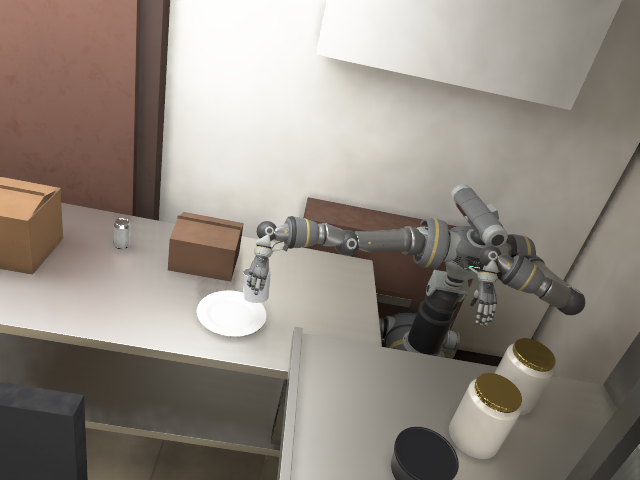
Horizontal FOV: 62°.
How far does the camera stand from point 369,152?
8.482 feet

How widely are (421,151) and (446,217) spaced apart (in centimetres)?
40.2

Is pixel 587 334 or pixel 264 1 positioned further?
pixel 587 334

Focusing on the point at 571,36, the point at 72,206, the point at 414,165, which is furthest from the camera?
the point at 414,165

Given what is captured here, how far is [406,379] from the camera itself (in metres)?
1.822

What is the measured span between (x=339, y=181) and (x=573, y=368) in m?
1.558

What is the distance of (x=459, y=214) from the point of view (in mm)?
2753

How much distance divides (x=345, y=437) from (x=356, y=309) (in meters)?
0.684

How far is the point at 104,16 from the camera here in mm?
2137

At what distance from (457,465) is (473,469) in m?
0.133

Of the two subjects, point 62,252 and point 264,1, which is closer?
point 62,252

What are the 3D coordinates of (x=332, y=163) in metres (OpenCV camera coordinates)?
(0.062, -0.380, 2.620)

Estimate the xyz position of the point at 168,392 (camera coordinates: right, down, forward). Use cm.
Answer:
(-62.8, 63.2, 218.6)

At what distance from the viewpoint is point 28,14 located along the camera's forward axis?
214.0 centimetres

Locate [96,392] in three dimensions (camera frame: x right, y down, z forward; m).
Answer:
(-0.896, 0.611, 2.115)

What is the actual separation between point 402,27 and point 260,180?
1.020 m

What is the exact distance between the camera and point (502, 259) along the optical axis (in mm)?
1775

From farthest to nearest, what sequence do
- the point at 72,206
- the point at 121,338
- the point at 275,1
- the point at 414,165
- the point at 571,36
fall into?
the point at 414,165
the point at 72,206
the point at 275,1
the point at 571,36
the point at 121,338

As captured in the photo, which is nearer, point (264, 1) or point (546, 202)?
point (264, 1)

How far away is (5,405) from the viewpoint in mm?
1305

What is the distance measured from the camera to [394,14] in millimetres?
2052

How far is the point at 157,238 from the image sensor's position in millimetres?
2312

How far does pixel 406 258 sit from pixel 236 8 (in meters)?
1.390
